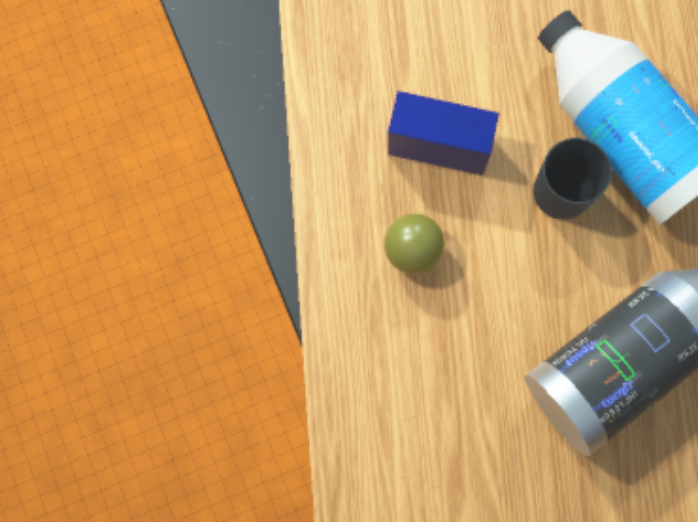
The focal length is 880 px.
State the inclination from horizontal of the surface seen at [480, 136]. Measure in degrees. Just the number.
0
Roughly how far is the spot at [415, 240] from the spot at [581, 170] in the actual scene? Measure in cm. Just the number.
14
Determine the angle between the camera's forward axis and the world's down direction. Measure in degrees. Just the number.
12
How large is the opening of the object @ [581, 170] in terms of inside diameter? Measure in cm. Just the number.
4
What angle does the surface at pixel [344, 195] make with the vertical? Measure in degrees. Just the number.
90
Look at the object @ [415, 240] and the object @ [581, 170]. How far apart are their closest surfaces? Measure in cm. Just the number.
7
